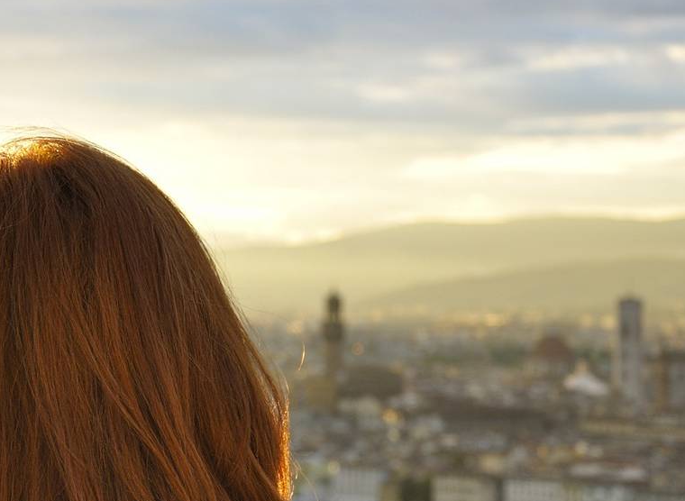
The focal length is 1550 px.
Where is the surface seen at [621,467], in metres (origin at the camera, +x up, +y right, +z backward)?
(-8.63, 11.02, -62.33)

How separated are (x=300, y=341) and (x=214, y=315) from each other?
0.54 metres

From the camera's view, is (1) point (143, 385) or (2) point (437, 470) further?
(2) point (437, 470)

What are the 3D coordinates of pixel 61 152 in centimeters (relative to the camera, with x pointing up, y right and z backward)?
(7, -19, -104)

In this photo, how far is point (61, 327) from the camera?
975mm

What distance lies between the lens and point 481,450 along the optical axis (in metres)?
68.9

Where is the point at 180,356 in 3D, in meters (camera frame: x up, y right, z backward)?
(-0.07, -0.10, -0.99)

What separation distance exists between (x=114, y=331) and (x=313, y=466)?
61151mm

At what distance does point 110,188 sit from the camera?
1023mm

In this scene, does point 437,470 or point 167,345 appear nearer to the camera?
point 167,345

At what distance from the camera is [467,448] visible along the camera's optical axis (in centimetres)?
6982

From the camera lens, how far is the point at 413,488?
199 feet

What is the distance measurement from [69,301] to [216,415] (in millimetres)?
119

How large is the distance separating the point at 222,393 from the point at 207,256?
0.10 metres

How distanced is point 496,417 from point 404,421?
4.66m

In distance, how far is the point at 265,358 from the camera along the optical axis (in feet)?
3.45

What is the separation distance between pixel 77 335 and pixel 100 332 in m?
0.02

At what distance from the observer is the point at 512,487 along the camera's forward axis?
59945mm

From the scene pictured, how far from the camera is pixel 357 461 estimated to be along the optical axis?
212 ft

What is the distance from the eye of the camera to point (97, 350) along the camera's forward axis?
38.0 inches
